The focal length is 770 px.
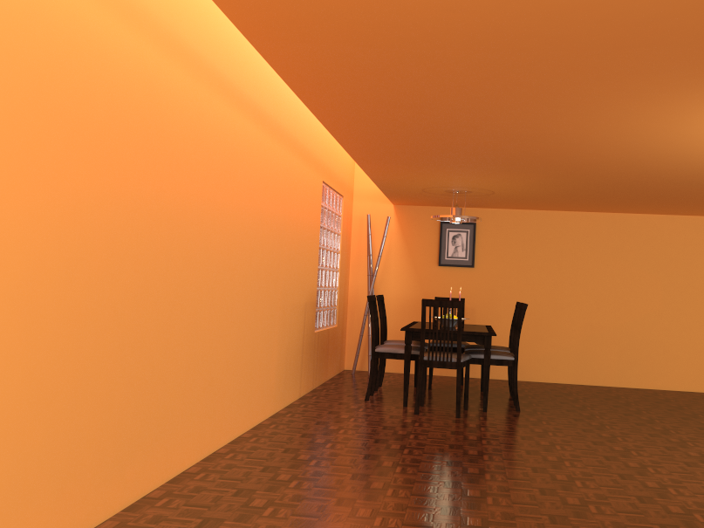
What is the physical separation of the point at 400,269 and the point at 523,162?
3.09 metres

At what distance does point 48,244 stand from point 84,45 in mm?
649

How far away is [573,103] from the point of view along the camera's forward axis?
3.36 m

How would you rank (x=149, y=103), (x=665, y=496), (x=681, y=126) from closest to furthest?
1. (x=149, y=103)
2. (x=665, y=496)
3. (x=681, y=126)

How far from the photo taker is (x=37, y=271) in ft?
7.40

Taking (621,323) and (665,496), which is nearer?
(665,496)

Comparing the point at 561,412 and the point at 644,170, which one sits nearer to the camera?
the point at 644,170

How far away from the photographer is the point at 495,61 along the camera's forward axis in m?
2.81

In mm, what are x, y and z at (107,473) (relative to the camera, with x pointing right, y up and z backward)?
(-860, -737, -2758)

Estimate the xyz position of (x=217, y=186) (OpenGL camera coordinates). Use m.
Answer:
(-0.65, 0.38, -3.77)

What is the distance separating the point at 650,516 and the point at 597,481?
550 millimetres

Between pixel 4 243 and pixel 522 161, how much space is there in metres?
3.51

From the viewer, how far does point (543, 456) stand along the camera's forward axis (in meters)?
4.17

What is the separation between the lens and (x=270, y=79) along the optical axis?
4.64m

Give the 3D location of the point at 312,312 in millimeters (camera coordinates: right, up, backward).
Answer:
(-313, -390, -6207)

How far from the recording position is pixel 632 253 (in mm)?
7569

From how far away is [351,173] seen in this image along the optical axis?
25.6 ft

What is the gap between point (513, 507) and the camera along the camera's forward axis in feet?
10.3

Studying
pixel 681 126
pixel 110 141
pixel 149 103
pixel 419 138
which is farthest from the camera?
pixel 419 138

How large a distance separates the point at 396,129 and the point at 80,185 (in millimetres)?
2047

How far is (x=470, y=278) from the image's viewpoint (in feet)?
25.6

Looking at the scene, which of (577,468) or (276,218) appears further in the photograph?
(276,218)

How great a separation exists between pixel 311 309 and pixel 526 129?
2735 mm
